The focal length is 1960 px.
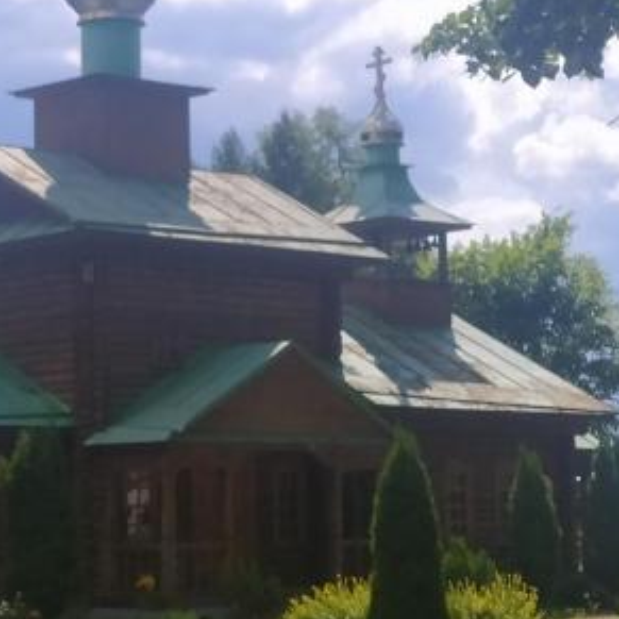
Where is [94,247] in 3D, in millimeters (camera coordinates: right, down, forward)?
(-2916, -838, 26505)

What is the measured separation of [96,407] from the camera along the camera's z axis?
26412mm

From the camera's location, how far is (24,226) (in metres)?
27.4

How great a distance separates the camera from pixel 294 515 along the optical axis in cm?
2842

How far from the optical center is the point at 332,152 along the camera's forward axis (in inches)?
2603

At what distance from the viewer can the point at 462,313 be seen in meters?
57.8

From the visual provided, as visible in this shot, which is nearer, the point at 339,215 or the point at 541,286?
the point at 339,215

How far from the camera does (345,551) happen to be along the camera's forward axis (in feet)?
93.6

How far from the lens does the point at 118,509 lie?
2642 centimetres

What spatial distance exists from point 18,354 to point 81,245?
7.19 ft

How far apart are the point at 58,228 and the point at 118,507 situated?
12.7ft

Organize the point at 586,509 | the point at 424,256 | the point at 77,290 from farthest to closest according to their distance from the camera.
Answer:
the point at 424,256 → the point at 586,509 → the point at 77,290

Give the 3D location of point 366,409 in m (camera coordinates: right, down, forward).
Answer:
(0.80, 1.39, 27.33)

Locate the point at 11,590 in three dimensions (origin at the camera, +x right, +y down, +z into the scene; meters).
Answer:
(-3.83, 3.61, 25.07)

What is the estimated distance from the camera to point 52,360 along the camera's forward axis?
1067 inches

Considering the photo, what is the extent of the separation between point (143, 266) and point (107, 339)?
1.27 metres

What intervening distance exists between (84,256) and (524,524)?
8.31 m

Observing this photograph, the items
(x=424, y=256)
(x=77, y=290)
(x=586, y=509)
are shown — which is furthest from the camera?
(x=424, y=256)

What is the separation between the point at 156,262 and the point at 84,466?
10.2 feet

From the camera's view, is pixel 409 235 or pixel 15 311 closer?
pixel 15 311

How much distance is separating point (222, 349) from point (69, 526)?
12.4ft

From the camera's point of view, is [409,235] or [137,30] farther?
[409,235]

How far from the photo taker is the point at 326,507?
92.5ft
